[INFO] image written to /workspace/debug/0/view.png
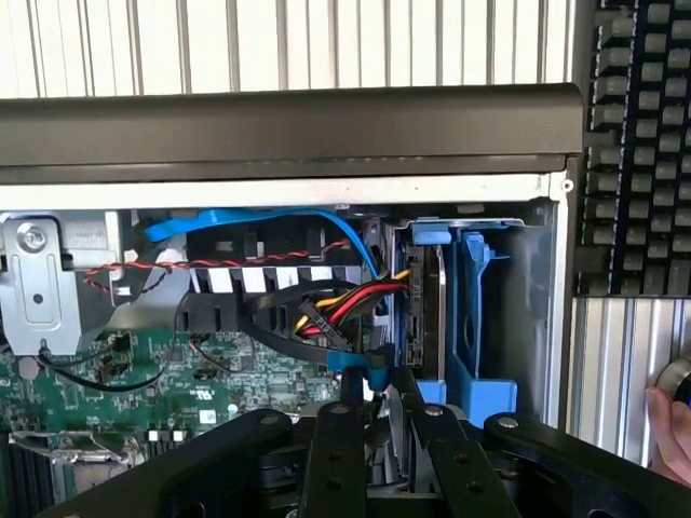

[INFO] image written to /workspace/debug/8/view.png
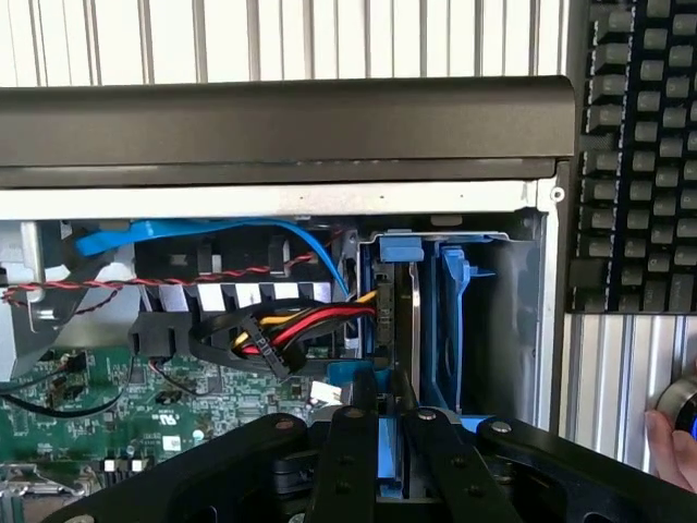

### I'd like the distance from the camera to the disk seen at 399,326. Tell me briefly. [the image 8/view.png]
Maybe 176 millimetres.

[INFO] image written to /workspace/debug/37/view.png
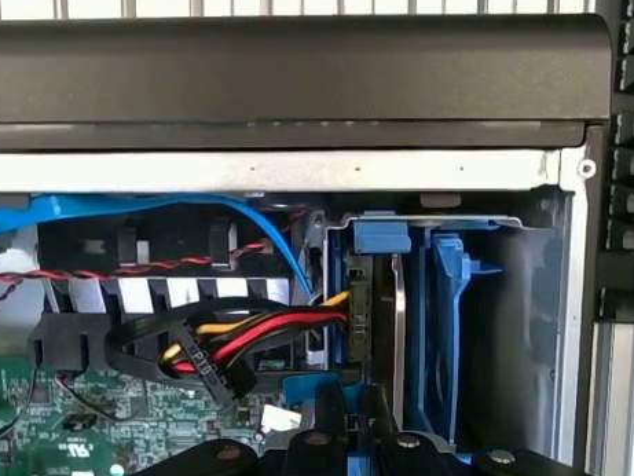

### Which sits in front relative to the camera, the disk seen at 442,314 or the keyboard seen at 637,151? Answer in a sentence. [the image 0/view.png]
The disk is in front.

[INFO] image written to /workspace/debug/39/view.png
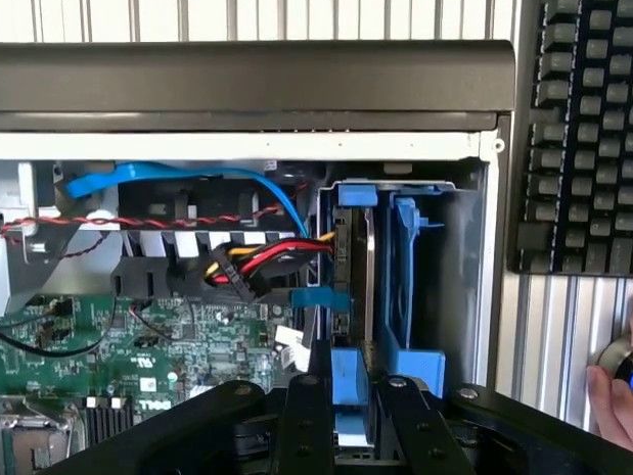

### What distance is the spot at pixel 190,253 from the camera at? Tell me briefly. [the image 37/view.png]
Approximately 214 millimetres.

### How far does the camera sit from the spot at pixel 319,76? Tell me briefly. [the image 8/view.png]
Roughly 318 millimetres.

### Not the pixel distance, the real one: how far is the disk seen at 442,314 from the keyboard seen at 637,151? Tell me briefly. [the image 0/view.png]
Close to 217 millimetres.

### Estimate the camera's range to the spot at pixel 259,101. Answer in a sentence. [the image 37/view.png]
That's 144 millimetres.

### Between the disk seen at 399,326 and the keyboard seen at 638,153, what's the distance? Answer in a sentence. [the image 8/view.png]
They're about 222 millimetres apart.

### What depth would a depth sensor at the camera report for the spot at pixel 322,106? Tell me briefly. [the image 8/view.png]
Depth: 147 millimetres.

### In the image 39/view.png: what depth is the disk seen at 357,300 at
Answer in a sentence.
It's about 184 millimetres away.

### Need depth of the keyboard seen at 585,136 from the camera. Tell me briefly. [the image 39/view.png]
Around 287 millimetres.

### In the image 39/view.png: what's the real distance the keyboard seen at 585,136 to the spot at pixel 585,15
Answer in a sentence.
I'd say 84 millimetres.

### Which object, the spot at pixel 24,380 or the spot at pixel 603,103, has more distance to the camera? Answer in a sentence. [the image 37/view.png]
The farther one is the spot at pixel 24,380.

